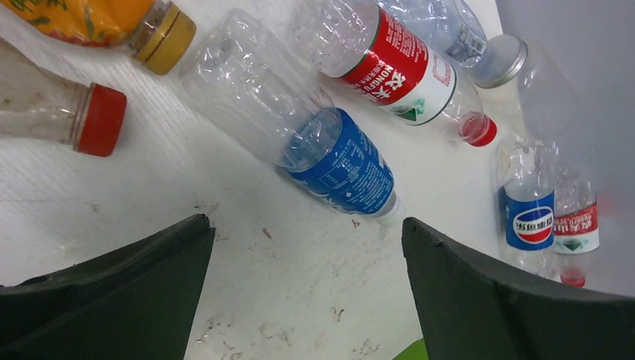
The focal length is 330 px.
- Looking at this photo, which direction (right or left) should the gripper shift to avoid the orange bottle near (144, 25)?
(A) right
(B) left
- (A)
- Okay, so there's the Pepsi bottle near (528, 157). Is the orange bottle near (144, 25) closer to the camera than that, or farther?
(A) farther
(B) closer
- (B)
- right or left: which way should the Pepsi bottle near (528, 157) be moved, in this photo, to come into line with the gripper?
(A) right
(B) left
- (B)
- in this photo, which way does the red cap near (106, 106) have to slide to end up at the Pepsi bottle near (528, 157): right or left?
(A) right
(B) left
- (A)
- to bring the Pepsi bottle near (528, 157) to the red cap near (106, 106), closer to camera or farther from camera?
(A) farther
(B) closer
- (B)
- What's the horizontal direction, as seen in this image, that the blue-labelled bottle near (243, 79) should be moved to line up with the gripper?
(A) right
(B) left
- (A)
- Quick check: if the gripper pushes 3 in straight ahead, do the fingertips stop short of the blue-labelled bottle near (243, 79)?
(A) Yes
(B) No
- (A)
